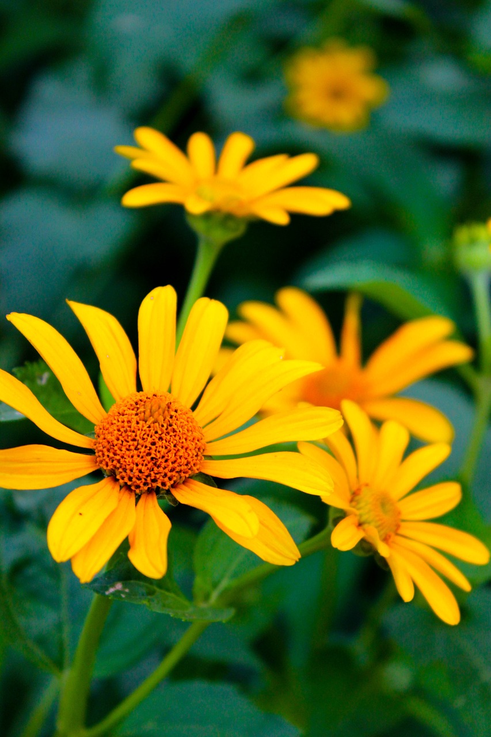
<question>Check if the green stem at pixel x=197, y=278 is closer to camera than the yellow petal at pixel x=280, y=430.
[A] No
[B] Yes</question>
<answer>A</answer>
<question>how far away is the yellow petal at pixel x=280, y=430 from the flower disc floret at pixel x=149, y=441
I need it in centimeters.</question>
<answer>2.3 cm</answer>
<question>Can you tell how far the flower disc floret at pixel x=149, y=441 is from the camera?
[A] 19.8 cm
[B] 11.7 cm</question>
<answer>A</answer>
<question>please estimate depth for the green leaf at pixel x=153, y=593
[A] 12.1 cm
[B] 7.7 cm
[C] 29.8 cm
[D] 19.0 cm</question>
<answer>D</answer>
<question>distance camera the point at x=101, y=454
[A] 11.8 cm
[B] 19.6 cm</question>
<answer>B</answer>
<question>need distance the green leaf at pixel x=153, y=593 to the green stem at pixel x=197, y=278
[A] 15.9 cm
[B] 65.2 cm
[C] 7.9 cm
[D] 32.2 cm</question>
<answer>C</answer>
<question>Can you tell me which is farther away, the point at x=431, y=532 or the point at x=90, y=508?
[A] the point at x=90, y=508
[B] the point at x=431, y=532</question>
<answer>B</answer>
